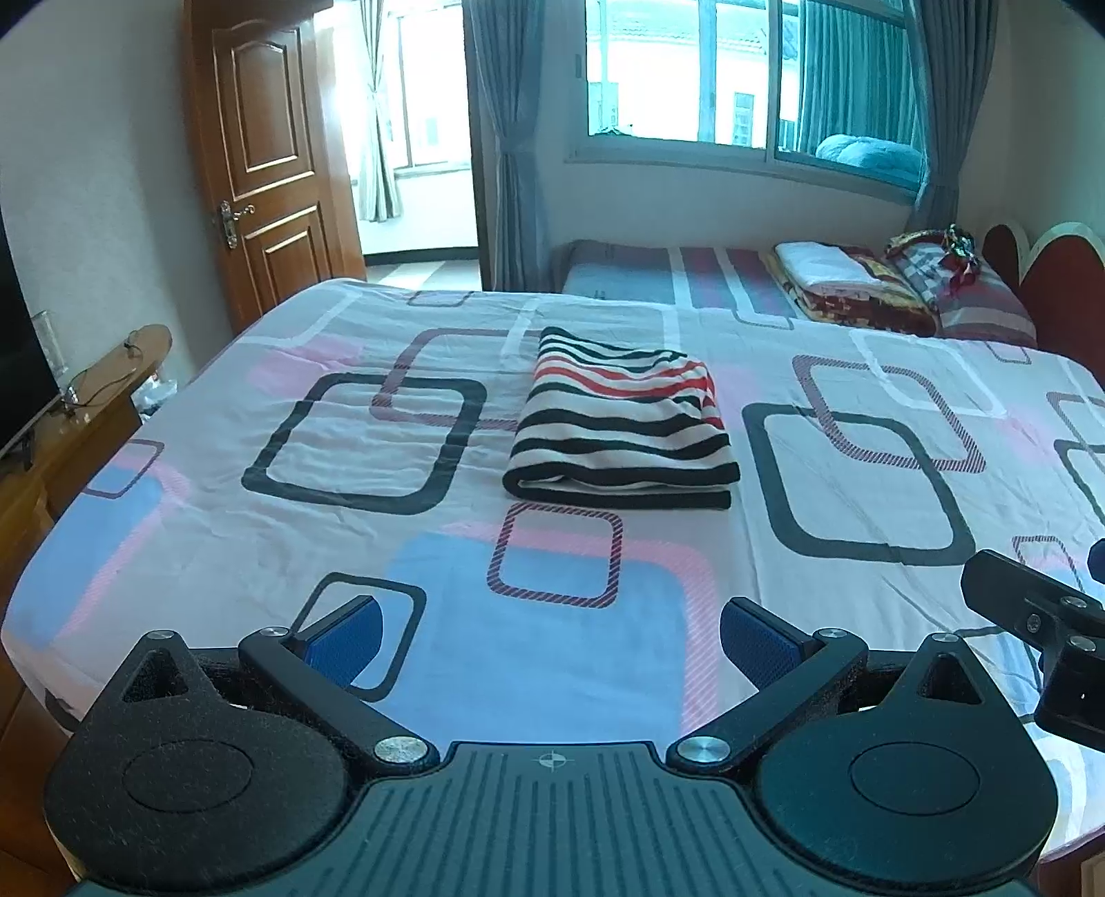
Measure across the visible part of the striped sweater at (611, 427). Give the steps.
Actual size ≈ 21.7 cm
Edge pixels: (523, 409), (730, 451)
Size in pixels = √((730 − 523)² + (451 − 409)²) = 211 px
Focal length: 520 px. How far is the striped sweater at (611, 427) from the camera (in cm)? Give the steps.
Depth = focal length × actual size ÷ size in pixels = 520 × 21.7 ÷ 211 = 53.5 cm
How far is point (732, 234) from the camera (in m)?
2.04
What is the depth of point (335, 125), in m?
1.97
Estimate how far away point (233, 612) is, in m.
0.39
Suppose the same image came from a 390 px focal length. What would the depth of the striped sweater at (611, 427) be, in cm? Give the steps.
Depth = focal length × actual size ÷ size in pixels = 390 × 21.7 ÷ 211 = 40.1 cm
